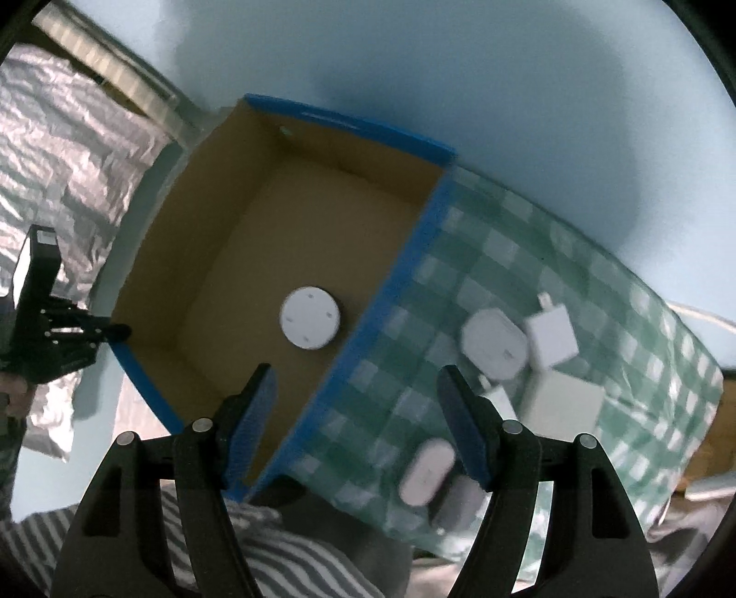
How far into the scene is pixel (375, 408), counting from the camera?
Answer: Roughly 26.9 cm.
Check whether the distance from the camera to pixel (411, 487) is below 10 cm. Return a boolean.
Answer: false
Of the two, pixel (376, 330) and pixel (217, 378), which one is farther back?
Answer: Pixel (217, 378), I'd say.
What's the depth of pixel (302, 303) in this frame?
Answer: About 26.5 cm from the camera.
